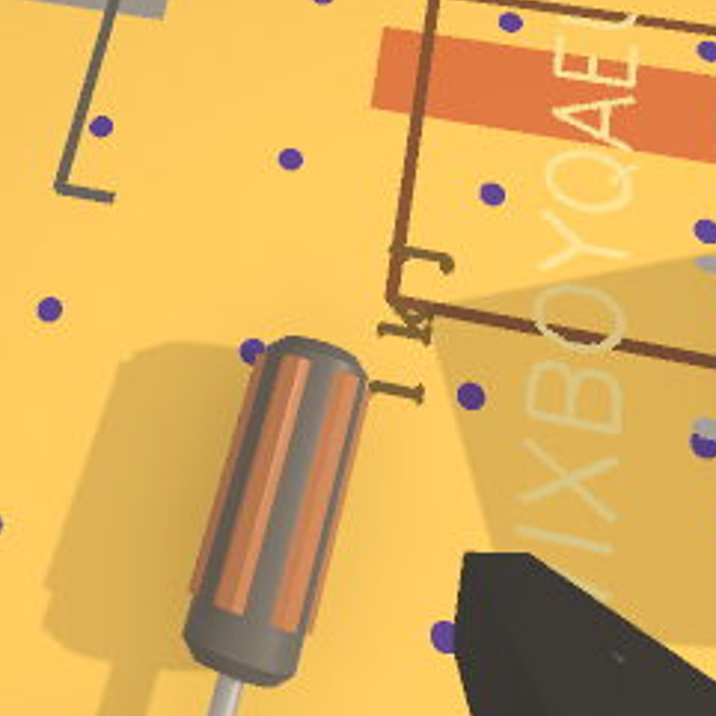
Measure the straight-line distance from pixel <396, 568> to the screwdriver located at <268, 545>.
Answer: Just about 34 millimeters.
I'm wondering how far pixel <634, 586> is from pixel <438, 524>.
Answer: roughly 37 millimeters
Answer this for the image: the screwdriver located at <268, 545> closer to the camera than pixel <358, 485>? Reply YES or NO.
Answer: YES
Work out how far pixel <554, 470> is from the camera's viewpoint.
Answer: Somewhere near 194 millimeters.
Let me check the distance from pixel <554, 470> to pixel <358, 485>.
Answer: Around 39 millimeters.
How far is it from pixel <619, 399> over to pixel <66, 396>?
Answer: approx 115 millimeters
How far away does pixel <634, 586> sit from the point where this was shot?
Answer: Pixel <634, 586> sits about 191 millimeters away.
